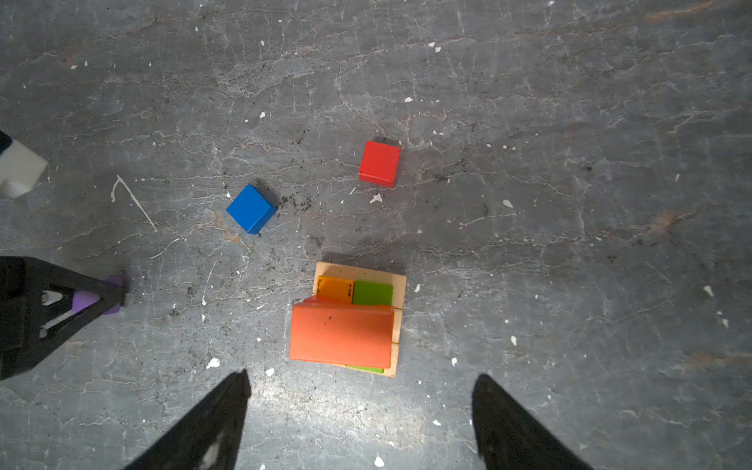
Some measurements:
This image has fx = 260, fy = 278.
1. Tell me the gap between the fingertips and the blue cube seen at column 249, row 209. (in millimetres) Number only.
178
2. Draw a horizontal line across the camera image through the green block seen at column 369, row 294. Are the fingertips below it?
yes
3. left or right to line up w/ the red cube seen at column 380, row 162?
right
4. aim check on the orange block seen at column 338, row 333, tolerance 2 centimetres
no
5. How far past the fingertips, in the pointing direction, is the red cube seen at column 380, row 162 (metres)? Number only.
0.161
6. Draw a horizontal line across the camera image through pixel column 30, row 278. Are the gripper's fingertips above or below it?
below
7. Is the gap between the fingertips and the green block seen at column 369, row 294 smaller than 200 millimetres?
yes
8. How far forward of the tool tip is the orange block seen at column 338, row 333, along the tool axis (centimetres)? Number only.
5.1
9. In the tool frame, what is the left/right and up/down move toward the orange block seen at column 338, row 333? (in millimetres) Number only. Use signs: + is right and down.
[-11, 29]
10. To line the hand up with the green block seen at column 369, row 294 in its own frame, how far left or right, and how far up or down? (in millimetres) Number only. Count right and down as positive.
[9, 38]
